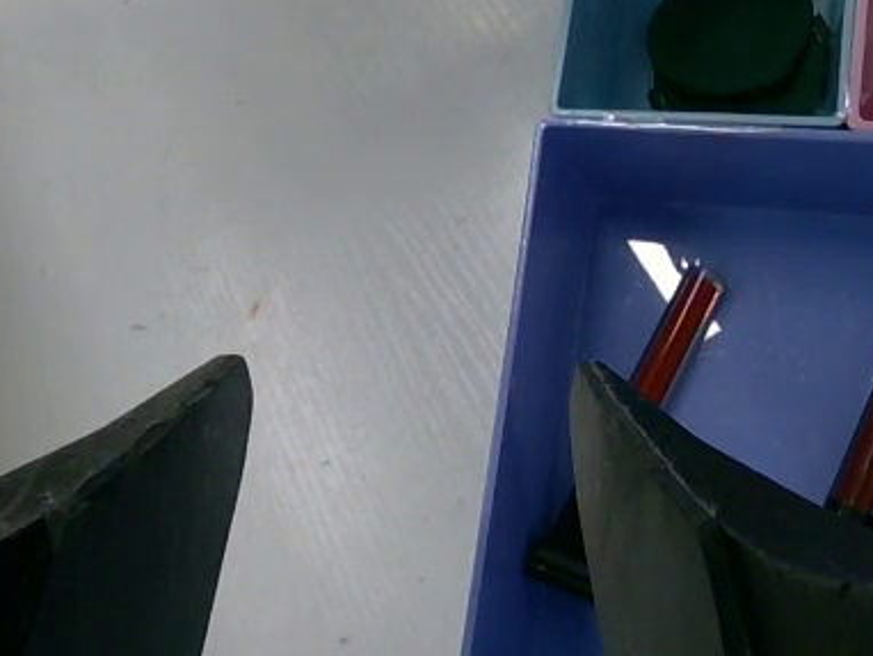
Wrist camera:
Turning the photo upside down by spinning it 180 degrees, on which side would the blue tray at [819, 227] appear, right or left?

Left

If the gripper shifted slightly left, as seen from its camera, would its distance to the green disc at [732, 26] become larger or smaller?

Larger

